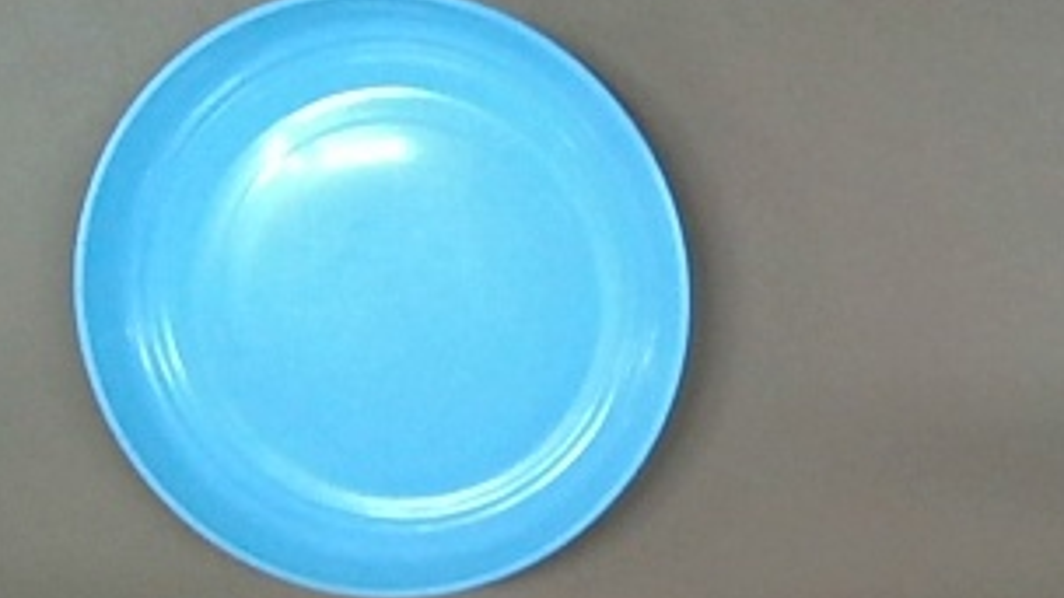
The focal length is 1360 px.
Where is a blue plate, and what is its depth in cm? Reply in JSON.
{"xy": [383, 274], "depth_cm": 45.6}
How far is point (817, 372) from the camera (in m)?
0.47
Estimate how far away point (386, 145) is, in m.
0.45
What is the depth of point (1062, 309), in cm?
46.3
